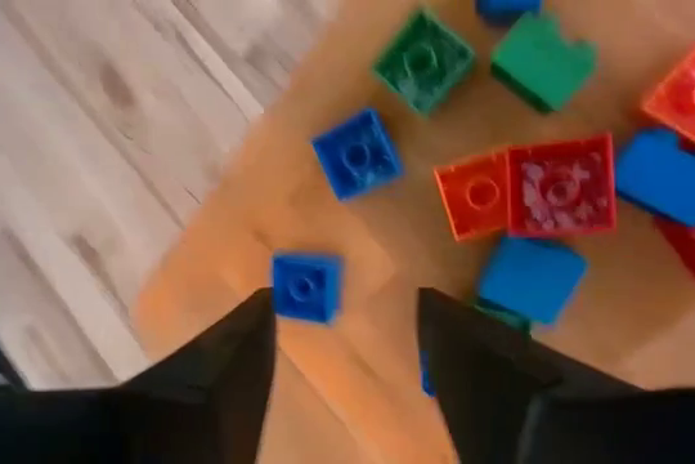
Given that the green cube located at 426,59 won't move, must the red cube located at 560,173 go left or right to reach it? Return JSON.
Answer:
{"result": "left"}
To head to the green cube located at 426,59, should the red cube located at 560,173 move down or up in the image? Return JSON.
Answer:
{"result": "up"}
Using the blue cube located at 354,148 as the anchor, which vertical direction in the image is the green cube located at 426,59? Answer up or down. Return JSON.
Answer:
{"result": "up"}
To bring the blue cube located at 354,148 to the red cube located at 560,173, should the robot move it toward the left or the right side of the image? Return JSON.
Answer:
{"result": "right"}
